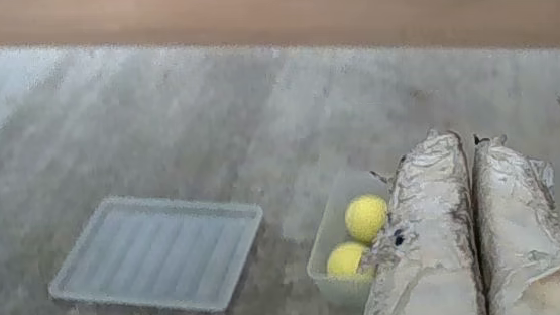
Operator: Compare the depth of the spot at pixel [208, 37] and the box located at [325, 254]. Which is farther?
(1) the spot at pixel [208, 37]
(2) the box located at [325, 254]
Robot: 1
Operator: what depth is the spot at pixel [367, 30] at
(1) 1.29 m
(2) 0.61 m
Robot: 1
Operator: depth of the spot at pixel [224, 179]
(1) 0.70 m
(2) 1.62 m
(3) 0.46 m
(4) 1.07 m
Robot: 4
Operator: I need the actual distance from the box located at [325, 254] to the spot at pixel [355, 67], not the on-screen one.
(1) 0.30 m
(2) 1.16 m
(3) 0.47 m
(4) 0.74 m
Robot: 3
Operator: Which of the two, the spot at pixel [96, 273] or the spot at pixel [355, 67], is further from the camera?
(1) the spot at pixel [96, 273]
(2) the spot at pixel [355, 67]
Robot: 2
